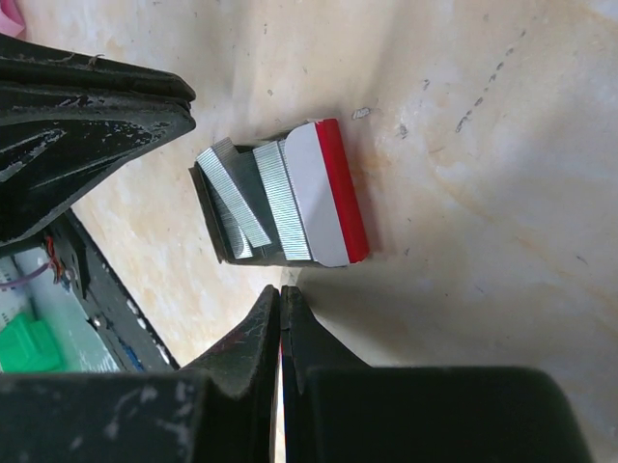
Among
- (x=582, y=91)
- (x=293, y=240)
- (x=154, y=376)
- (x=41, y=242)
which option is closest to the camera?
(x=154, y=376)

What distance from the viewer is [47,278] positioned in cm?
54.1

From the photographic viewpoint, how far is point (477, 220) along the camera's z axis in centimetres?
9.2

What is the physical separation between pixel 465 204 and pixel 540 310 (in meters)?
0.03

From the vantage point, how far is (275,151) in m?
0.12

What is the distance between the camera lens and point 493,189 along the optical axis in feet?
0.29

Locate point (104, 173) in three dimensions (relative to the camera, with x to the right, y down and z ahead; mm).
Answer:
(-67, -19, 134)

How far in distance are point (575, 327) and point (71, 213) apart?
37.7 cm

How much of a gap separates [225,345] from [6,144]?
0.09 meters

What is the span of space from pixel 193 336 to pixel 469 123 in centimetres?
19.9

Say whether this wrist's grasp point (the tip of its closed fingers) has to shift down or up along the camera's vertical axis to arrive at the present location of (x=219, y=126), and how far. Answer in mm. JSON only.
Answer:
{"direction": "up", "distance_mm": 60}

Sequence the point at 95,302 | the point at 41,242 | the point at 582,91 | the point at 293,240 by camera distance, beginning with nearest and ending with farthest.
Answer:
the point at 582,91, the point at 293,240, the point at 95,302, the point at 41,242

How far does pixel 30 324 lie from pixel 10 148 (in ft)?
2.51

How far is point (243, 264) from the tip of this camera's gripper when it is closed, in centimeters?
1.8

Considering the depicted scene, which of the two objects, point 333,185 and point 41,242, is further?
point 41,242

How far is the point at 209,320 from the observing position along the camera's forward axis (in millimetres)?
216

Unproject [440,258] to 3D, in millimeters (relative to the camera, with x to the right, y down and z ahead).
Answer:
(32, 7, 102)

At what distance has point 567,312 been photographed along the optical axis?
84mm

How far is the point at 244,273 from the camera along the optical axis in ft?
0.56

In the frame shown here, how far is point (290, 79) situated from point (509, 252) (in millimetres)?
74

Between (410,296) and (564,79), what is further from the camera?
(410,296)

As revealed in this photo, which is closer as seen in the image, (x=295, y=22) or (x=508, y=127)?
(x=508, y=127)

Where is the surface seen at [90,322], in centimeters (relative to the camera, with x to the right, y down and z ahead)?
(-21.5, 9.0, 40.0)

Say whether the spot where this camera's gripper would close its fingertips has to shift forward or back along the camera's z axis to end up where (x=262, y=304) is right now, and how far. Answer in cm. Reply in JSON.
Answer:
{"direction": "back", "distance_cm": 3.1}

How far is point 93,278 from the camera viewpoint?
14.29 inches

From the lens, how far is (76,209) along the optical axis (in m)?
0.34

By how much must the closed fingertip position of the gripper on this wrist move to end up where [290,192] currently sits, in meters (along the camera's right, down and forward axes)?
(0.004, -0.033, -0.028)
